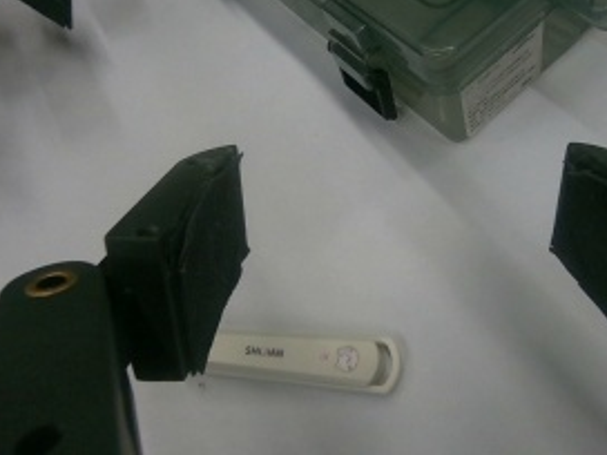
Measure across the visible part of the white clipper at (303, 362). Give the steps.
Actual span: about 1.2 cm
Edge pixels: (303, 382), (304, 337)
Span in pixels = sqrt((304 - 303)^2 + (382 - 337)^2) = 45 px
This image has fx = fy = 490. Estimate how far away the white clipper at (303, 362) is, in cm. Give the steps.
Depth = focal length * actual span / span in pixels = 490 * 1.2 / 45 = 13.1 cm
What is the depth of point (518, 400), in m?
0.126
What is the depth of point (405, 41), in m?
0.136
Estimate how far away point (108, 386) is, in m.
0.053
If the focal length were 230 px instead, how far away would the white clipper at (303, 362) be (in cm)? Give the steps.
Depth = focal length * actual span / span in pixels = 230 * 1.2 / 45 = 6.1 cm
